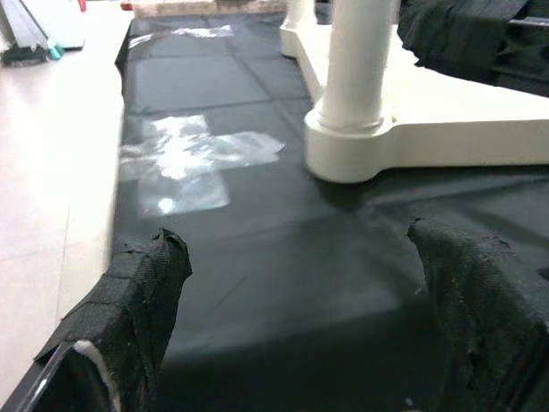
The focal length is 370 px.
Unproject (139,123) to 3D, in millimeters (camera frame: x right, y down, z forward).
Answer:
(-122, -74, 329)

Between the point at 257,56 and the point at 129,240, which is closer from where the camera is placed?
the point at 129,240

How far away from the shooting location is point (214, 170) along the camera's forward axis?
0.265 metres

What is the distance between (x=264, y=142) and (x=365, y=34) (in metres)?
0.124

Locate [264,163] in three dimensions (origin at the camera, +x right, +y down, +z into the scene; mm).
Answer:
(-8, -31, 272)

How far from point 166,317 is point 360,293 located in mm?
114

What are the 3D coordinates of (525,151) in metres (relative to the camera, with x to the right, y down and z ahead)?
(0.169, -0.037, 0.245)

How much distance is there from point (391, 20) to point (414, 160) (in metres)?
0.095

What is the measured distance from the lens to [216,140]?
30.4 cm

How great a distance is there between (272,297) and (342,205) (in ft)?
0.271

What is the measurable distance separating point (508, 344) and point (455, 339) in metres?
0.017

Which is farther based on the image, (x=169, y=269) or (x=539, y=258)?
(x=539, y=258)

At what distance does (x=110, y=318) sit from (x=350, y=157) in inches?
7.72

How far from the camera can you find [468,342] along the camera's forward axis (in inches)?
3.00

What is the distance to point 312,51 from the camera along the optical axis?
0.412 m

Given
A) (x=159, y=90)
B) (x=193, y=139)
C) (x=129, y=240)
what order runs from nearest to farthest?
1. (x=129, y=240)
2. (x=193, y=139)
3. (x=159, y=90)

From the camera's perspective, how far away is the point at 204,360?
148 millimetres

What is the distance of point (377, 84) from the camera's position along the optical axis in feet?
0.716

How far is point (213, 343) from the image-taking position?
0.154m

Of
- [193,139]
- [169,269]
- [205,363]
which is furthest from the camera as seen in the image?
[193,139]

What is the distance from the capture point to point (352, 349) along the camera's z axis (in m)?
0.157

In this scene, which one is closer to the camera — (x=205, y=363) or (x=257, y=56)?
(x=205, y=363)

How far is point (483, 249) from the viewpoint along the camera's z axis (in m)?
0.078
